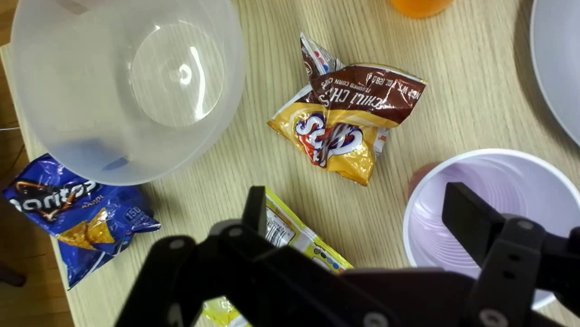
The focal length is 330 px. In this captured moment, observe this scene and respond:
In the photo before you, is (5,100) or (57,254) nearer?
(57,254)

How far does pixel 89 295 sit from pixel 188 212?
6.55 inches

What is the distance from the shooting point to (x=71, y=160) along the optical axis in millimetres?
281

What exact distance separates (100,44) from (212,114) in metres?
0.128

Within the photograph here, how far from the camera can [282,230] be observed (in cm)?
27.9

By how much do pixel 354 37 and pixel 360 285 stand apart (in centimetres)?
26.5

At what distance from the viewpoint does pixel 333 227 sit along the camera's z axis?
1.051 feet

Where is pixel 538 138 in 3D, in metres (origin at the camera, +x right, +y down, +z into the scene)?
(0.207, -0.021, 0.280)

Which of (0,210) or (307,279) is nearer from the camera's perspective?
(307,279)

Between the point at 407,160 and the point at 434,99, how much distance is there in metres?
0.058

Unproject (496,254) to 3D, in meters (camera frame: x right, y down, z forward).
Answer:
(0.058, 0.026, 0.094)

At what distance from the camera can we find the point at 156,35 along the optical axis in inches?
13.43

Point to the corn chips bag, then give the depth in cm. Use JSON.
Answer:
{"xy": [348, 116], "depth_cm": 25.0}

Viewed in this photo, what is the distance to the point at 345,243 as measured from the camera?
0.318m

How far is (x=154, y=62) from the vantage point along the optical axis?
344 millimetres

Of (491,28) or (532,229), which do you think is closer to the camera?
(532,229)

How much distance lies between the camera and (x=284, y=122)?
30.2cm

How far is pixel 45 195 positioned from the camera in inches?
12.34
